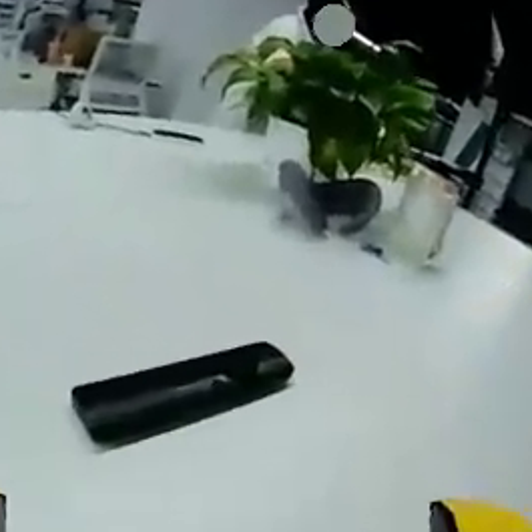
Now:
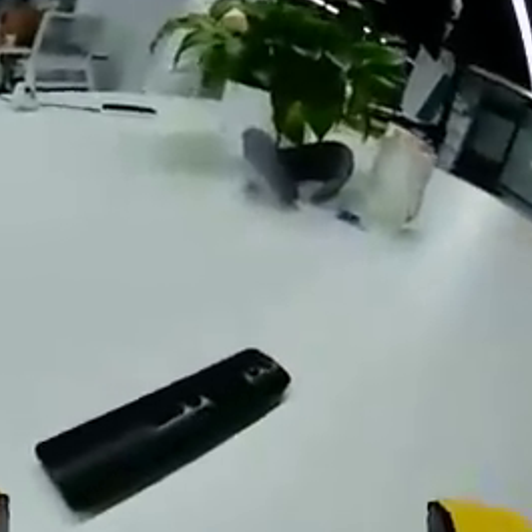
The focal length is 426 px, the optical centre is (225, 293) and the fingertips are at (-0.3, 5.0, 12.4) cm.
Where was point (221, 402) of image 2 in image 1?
[233, 379]
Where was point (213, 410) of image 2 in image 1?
[226, 384]
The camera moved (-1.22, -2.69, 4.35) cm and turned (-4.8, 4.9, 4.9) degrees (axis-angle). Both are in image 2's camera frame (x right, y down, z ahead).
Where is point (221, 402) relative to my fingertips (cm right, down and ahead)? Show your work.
Same point in image 1: (233, 379)
Lens distortion: small
With the camera's turn undone = (233, 379) rotated by (4.8, -4.9, -4.9) degrees = (202, 343)
Shift in y = 343 - 402 = -59 px
Pixels from centre = 343 - 293 = 50 px
Depth = (focal length * move down - pixels from centre * move ahead) / shift = (426 * (-2.69) - 50 * 4.35) / (-59) = (-1145.94 - 217.5) / (-59) = -1363.44 / (-59) = 23.1 cm
Right of the camera ~ -0.2 cm
Down from the camera ~ 6.1 cm
Offset = (right, down, depth) - fingertips = (-0.2, 6.1, 23.1) - (-0.3, 5.0, 12.4) = (0.1, 1.1, 10.7) cm
Between the fingers? no
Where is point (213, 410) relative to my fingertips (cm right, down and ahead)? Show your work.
Same point in image 1: (226, 384)
Lens distortion: small
With the camera's turn undone = (226, 384) rotated by (4.8, -4.9, -4.9) degrees = (196, 349)
Shift in y = 349 - 410 = -61 px
Pixels from centre = 349 - 293 = 56 px
Depth = (focal length * move down - pixels from centre * move ahead) / shift = (426 * (-2.69) - 56 * 4.35) / (-61) = (-1145.94 - 243.6) / (-61) = -1389.54 / (-61) = 22.8 cm
Right of the camera = (x - centre x) * depth / focal length = (213 - 225) * 22.8 / 426 = -0.6 cm
Down from the camera = (y - centre y) * depth / focal length = (410 - 293) * 22.8 / 426 = 6.3 cm
Offset = (right, down, depth) - fingertips = (-0.6, 6.3, 22.8) - (-0.3, 5.0, 12.4) = (-0.3, 1.3, 10.4) cm
Between the fingers? no
